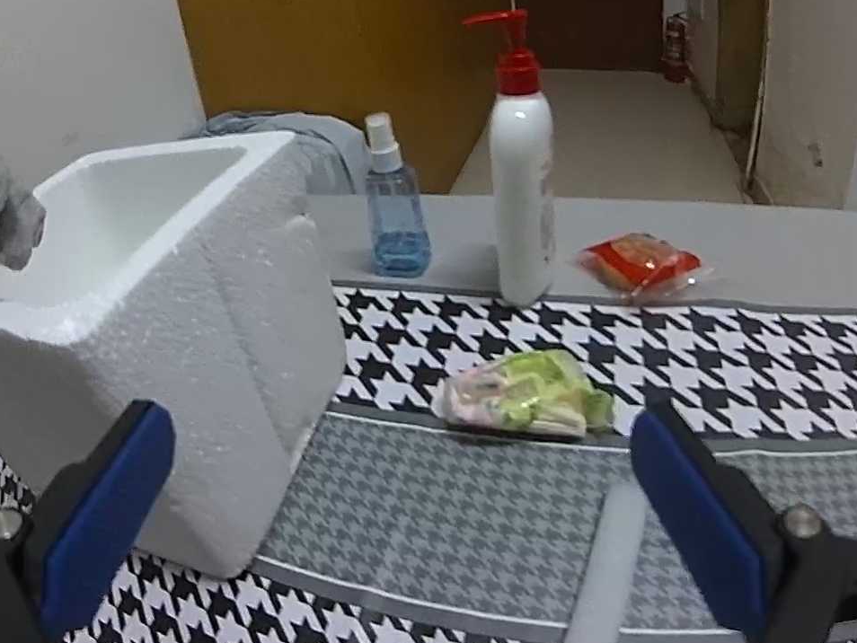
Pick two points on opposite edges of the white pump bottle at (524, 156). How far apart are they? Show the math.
Physical span ≈ 4.2 cm
Edges: (489, 161), (553, 153)
Span in the image = √((553 - 489)² + (161 - 153)²) = 64 px
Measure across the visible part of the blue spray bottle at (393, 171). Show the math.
Physical span ≈ 13.4 cm
Edges: (387, 112), (404, 278)
Span in the image = √((404 - 387)² + (278 - 112)²) = 167 px
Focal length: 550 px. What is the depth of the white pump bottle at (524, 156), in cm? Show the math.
Depth = focal length · physical span / span in the image = 550 · 4.2 / 64 = 36.1 cm
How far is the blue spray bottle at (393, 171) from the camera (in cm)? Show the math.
Depth = focal length · physical span / span in the image = 550 · 13.4 / 167 = 44.1 cm
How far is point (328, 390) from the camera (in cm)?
32.7
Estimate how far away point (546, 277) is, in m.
0.38
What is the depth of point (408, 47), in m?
1.70
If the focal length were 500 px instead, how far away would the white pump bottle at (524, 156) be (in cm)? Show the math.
Depth = focal length · physical span / span in the image = 500 · 4.2 / 64 = 32.8 cm
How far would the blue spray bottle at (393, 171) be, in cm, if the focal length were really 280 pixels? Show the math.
Depth = focal length · physical span / span in the image = 280 · 13.4 / 167 = 22.5 cm
